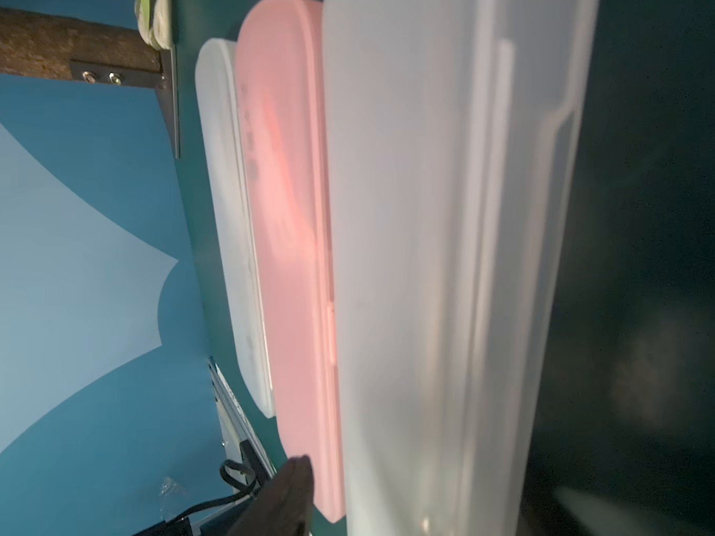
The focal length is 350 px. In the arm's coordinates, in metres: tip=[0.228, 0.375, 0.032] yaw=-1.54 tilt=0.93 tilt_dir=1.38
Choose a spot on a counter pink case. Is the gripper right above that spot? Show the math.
Counter pink case: pixel (276, 63)
Going straight down, the gripper lands at: (457, 451)
Offset right in the image ≈ -0.071 m
Offset up in the image ≈ 0.107 m
Image right, in the arm's axes = (cos(yaw), sin(yaw)) = (cos(-1.54), sin(-1.54)) = (0.031, -1.000)
Image up, in the arm's axes = (-sin(yaw), cos(yaw)) = (1.000, 0.031)
Move = offset right * image right + offset up * image up = -0.071 * (0.031, -1.000) + 0.107 * (1.000, 0.031) = (0.105, 0.074) m
Target = tip + move = (0.228, 0.375) + (0.105, 0.074) = (0.333, 0.449) m
Length of the move = sqrt(0.105^2 + 0.074^2) = 0.128 m
Lined up (within 0.02 m)? 0.128 >= 0.02, so no
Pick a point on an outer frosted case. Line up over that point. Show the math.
Outer frosted case: pixel (214, 66)
Going straight down, the gripper lands at: (457, 451)
Offset right in the image ≈ -0.163 m
Offset up in the image ≈ 0.123 m
Image right, in the arm's axes = (cos(yaw), sin(yaw)) = (cos(-1.54), sin(-1.54)) = (0.031, -1.000)
Image up, in the arm's axes = (-sin(yaw), cos(yaw)) = (1.000, 0.031)
Move = offset right * image right + offset up * image up = -0.163 * (0.031, -1.000) + 0.123 * (1.000, 0.031) = (0.118, 0.167) m
Target = tip + move = (0.228, 0.375) + (0.118, 0.167) = (0.346, 0.542) m
Length of the move = sqrt(0.118^2 + 0.167^2) = 0.204 m
Already lined up (within 0.02 m)? 0.204 >= 0.02, so no
